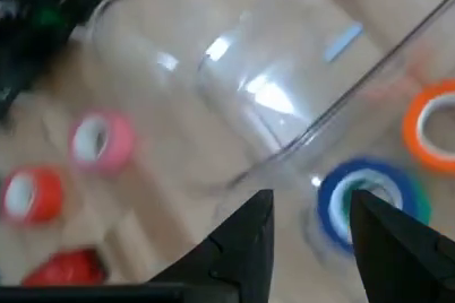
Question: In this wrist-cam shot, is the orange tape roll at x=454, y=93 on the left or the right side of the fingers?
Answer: right

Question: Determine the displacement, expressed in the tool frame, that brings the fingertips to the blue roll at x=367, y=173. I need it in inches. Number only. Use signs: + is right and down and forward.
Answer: (1.6, 1.7, 4.3)

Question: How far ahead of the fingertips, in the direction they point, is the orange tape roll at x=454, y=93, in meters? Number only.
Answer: 0.136

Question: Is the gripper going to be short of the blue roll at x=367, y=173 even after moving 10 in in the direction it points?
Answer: No

